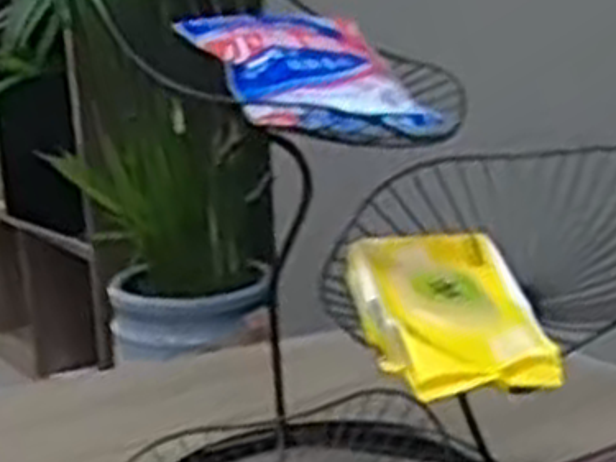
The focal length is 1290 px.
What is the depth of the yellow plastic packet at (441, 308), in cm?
82.4
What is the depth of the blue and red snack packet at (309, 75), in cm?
84.5
